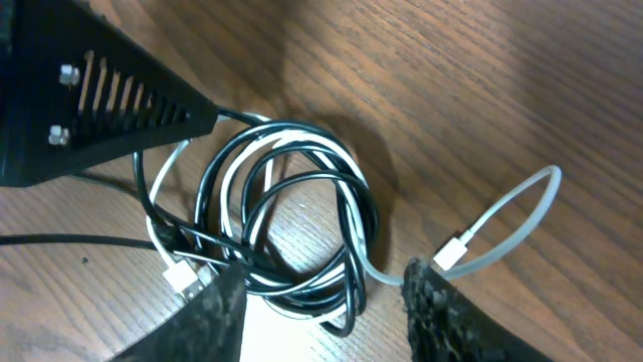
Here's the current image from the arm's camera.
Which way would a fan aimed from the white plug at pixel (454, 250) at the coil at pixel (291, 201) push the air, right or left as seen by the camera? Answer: left
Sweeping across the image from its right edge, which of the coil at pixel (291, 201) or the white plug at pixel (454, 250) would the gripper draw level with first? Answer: the white plug
